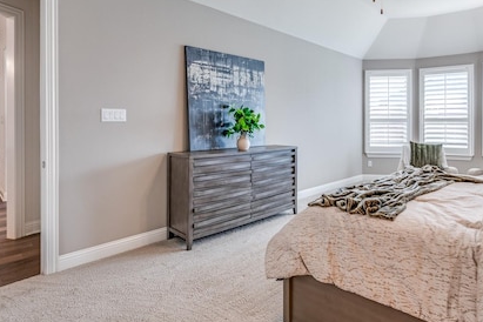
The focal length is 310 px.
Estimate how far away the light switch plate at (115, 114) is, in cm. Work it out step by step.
Endpoints: (100, 115), (126, 115)
Physical span ≈ 24.4 cm
Apparent span = 126 − 100 = 26 px
Distance = focal length × physical span / apparent span = 310 × 24.4 / 26 = 290.9 cm
